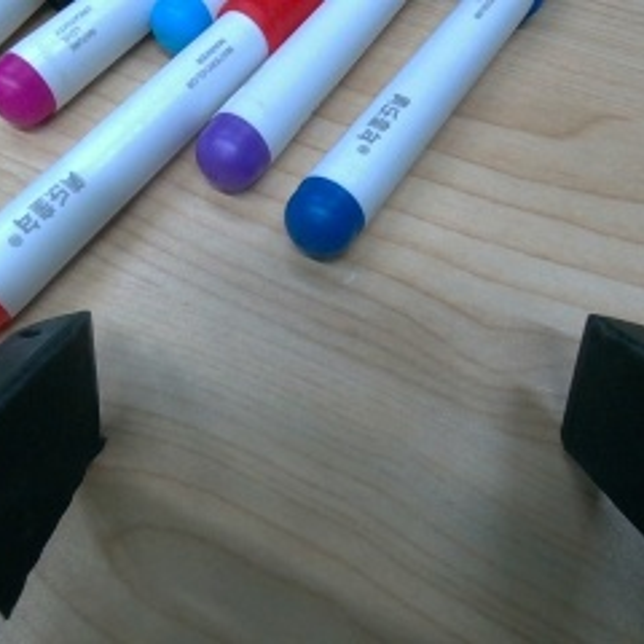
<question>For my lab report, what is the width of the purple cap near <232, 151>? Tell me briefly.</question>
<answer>I'd say 1.4 centimeters.</answer>
